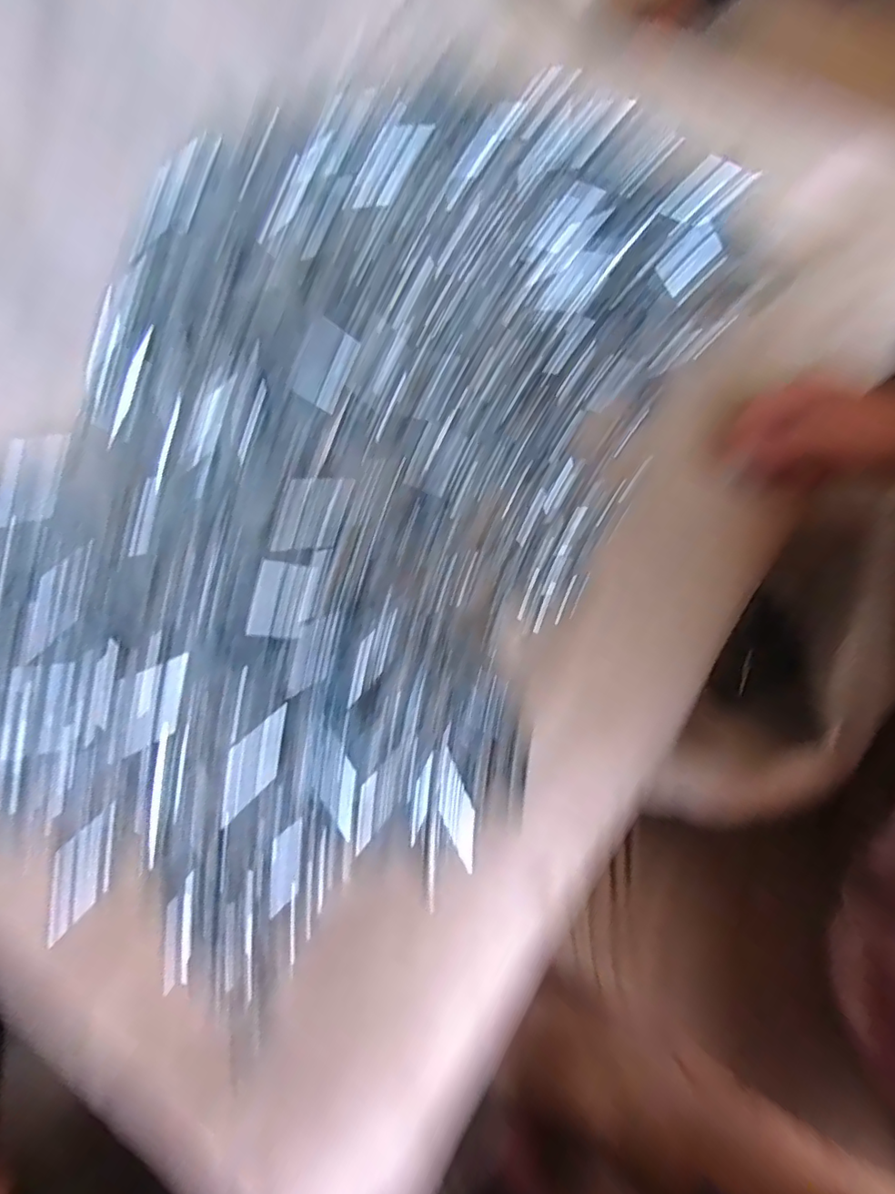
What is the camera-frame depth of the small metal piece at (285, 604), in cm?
34.7
